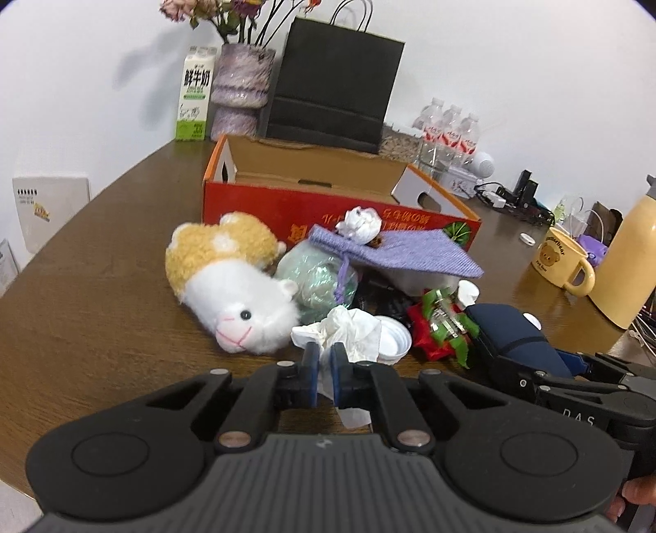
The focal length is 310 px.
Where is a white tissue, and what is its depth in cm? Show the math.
Location: (361, 224)
Edge pixels: (346, 213), (375, 236)
Apparent span = √((375 - 346)² + (236 - 213)²) = 37 px
Real span ≈ 3.3 cm
Depth = focal length · real span / apparent span = 310 · 3.3 / 37 = 27.6 cm
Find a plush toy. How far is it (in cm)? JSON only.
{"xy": [215, 265], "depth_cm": 19.7}
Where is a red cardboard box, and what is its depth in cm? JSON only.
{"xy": [297, 195], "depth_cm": 28.0}
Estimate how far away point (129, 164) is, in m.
0.721
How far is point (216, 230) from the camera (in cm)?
21.9
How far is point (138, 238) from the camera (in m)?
0.285
